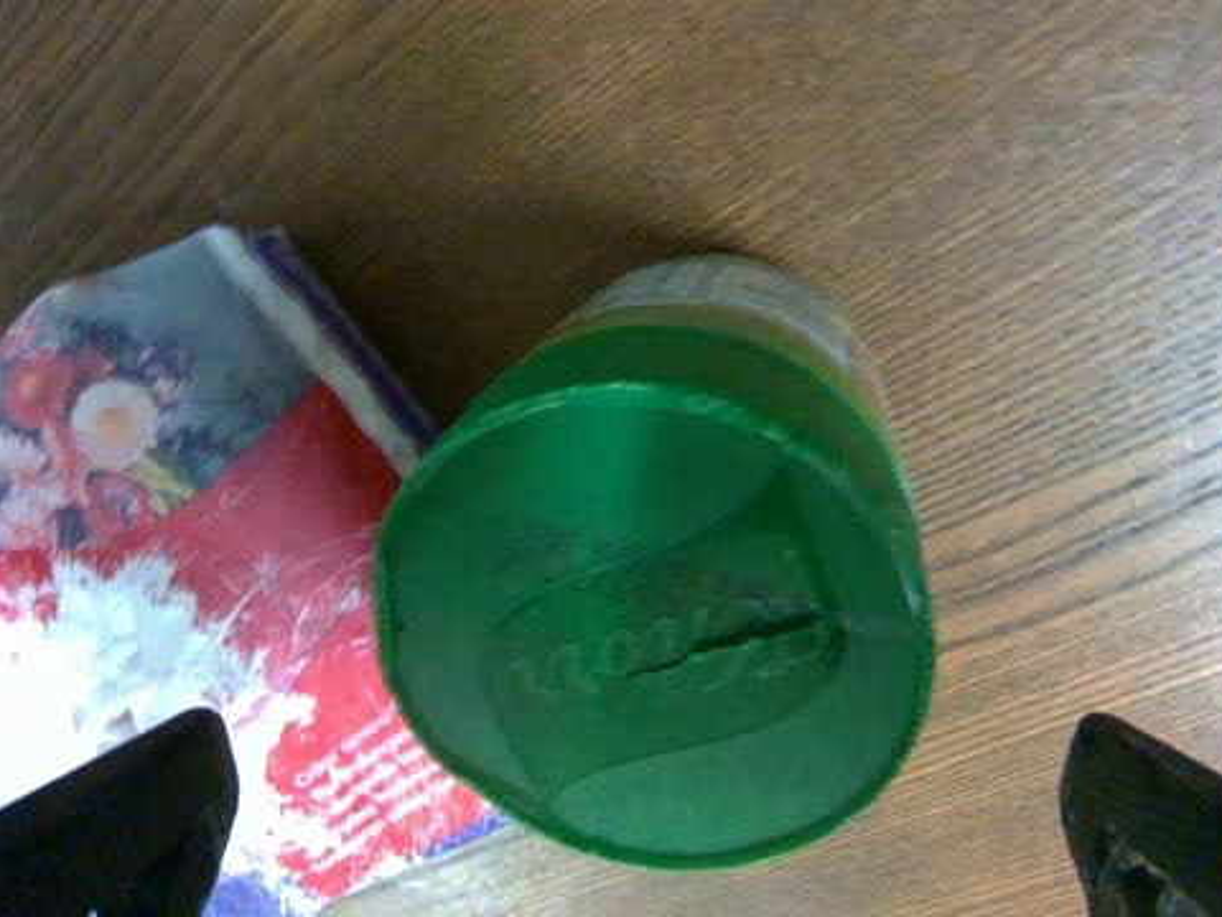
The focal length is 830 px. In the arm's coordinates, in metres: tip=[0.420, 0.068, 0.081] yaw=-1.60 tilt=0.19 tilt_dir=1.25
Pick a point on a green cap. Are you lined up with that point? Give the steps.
Green cap: at (660, 648)
Spot straight below the gripper: (641, 744)
Offset right in the picture ≈ 0.003 m
Offset up in the picture ≈ 0.013 m
Picture right, in the arm's axes = (cos(yaw), sin(yaw)) = (cos(-1.60), sin(-1.60)) = (-0.029, -1.000)
Picture up, in the arm's axes = (-sin(yaw), cos(yaw)) = (1.000, -0.029)
Move = offset right × picture right + offset up × picture up = 0.003 × (-0.029, -1.000) + 0.013 × (1.000, -0.029) = (0.013, -0.003) m
New position = tip + move = (0.420, 0.068) + (0.013, -0.003) = (0.433, 0.065) m
Length of the move = √(0.013² + (-0.003)²) = 0.013 m
Lined up (within 0.02 m)? 0.013 < 0.02, so yes
